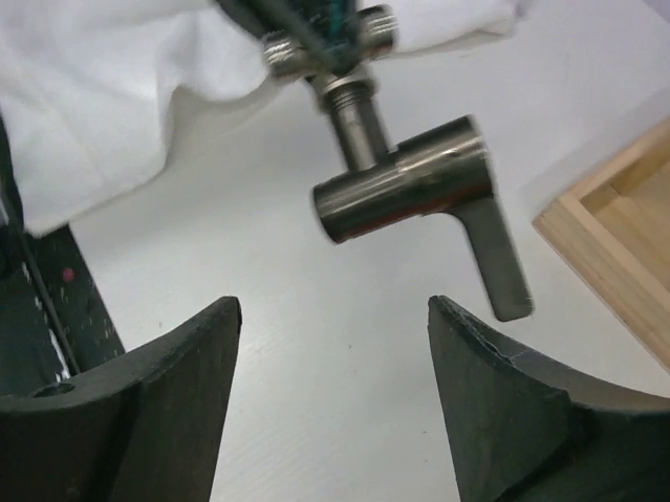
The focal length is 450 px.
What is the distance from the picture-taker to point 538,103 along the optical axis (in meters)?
0.482

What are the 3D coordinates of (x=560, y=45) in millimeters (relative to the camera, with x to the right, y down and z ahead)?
(259, -236, 516)

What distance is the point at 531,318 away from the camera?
0.390m

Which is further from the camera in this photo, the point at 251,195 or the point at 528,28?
the point at 528,28

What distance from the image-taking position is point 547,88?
49.1cm

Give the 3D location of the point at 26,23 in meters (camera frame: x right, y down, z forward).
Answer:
(-0.319, -0.235, 0.468)

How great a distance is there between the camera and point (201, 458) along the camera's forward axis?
0.345 ft

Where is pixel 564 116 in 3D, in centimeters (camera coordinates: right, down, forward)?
(24.3, -14.2, 47.6)

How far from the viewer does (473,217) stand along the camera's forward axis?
16.5cm

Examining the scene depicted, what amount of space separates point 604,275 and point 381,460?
240 mm

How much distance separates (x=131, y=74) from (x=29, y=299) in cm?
24.2

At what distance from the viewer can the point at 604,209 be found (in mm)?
428

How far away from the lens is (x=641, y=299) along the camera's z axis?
0.358 meters

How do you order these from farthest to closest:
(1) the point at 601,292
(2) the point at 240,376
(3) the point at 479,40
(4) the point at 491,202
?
(3) the point at 479,40
(1) the point at 601,292
(2) the point at 240,376
(4) the point at 491,202

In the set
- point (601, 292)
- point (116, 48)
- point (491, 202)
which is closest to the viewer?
point (491, 202)

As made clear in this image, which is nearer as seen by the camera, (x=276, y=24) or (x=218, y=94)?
(x=276, y=24)

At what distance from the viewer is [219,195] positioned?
0.426 meters

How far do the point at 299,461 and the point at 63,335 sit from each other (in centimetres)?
21.9

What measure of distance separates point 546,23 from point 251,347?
1.627 feet

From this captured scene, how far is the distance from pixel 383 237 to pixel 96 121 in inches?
11.64

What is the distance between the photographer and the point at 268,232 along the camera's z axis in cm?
41.3

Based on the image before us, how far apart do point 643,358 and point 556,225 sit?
133 millimetres

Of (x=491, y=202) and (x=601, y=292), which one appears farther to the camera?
(x=601, y=292)
